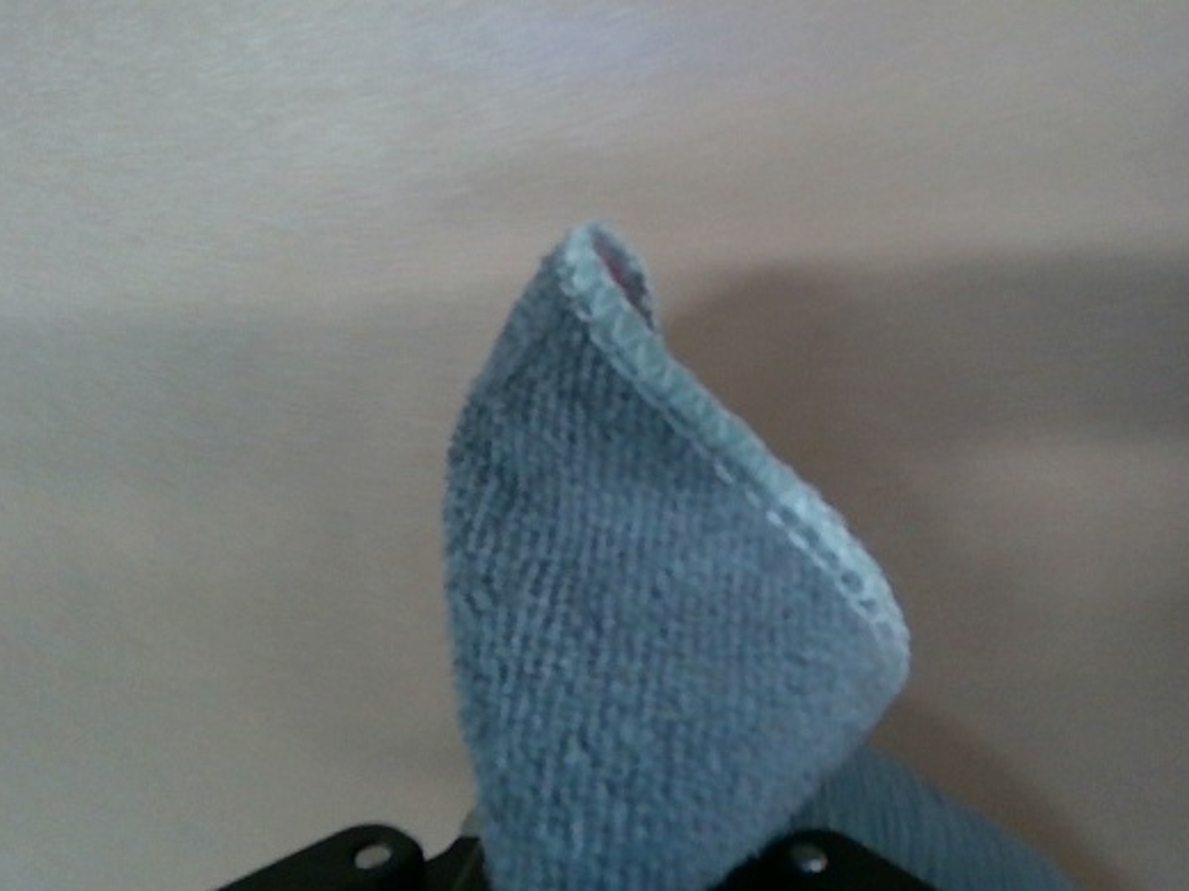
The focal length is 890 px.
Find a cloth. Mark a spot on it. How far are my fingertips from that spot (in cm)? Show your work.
Where the fingertips would meet: at (621, 764), depth ≈ 16.4 cm
Cloth: at (682, 638), depth ≈ 8.8 cm
Forward = object depth - fingertip depth = 8.8 - 16.4 = -7.6 cm
Right of the fingertips ≈ 1.1 cm
Down from the fingertips ≈ -4.0 cm
Total distance = sqrt(forward^2 + right^2 + down^2) = sqrt((-7.6)^2 + 1.1^2 + (-4.0)^2) = 8.7 cm
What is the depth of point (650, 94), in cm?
13.5
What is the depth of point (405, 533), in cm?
15.6
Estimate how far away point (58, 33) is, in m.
0.139
